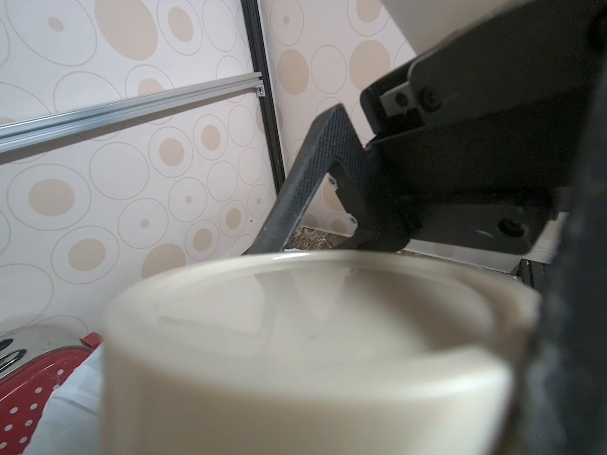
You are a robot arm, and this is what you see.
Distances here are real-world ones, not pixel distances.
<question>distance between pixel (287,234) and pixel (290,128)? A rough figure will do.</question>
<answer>Looks like 80 cm.</answer>
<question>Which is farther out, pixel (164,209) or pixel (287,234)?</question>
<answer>The more distant is pixel (164,209).</answer>
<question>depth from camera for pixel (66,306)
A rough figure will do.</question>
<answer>Roughly 54 cm.</answer>
